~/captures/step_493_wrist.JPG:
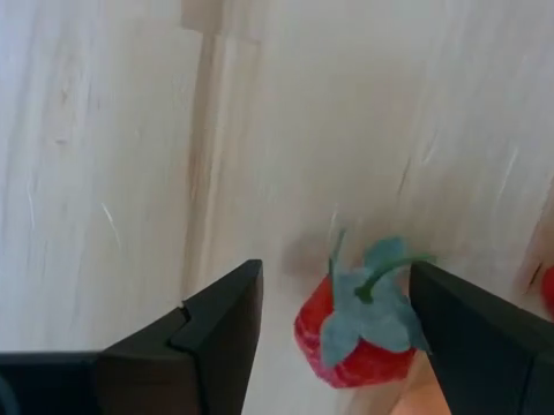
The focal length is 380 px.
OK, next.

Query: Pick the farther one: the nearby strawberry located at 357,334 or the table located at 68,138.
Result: The table.
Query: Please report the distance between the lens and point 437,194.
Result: 109 mm.
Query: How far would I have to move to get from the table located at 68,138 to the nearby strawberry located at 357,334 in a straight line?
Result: 102 mm.
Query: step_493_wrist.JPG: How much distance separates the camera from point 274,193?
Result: 114 mm.
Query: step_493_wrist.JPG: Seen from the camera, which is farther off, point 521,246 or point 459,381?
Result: Point 521,246.
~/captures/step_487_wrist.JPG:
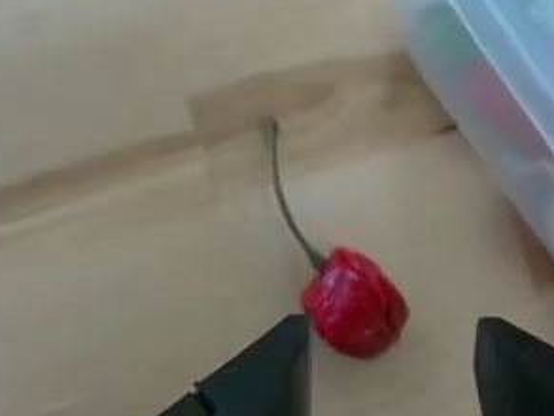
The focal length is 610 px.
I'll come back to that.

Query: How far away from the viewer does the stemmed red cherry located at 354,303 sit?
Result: 128 mm.
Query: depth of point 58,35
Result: 132 mm.
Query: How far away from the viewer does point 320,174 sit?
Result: 140 mm.
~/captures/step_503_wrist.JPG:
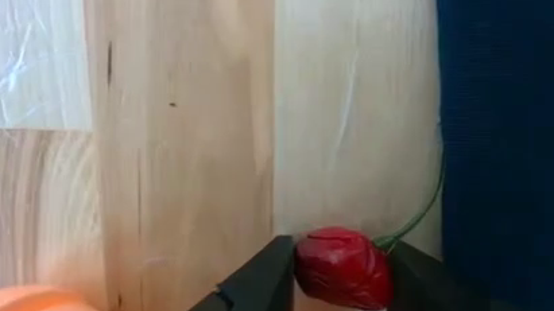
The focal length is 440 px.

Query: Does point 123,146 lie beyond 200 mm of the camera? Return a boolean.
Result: False
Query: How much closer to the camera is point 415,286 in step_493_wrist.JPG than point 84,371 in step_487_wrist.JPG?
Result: 32 mm.
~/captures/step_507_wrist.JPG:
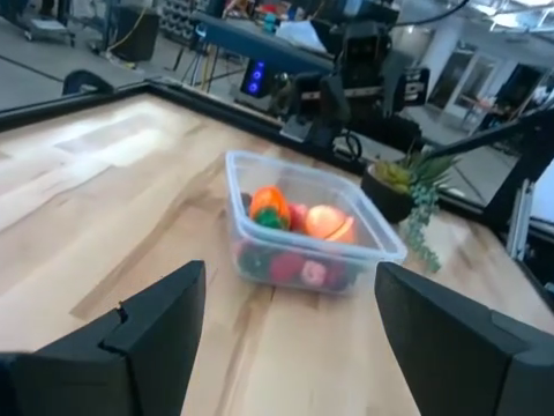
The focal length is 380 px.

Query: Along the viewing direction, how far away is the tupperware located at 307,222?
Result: 386 mm.
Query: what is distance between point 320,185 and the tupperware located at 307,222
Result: 96 mm.
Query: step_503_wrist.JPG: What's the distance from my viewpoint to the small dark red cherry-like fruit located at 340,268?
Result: 100 mm.
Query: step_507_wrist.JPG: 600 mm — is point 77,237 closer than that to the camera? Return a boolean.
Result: True
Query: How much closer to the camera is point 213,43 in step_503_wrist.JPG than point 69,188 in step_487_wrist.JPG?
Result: 24 mm.
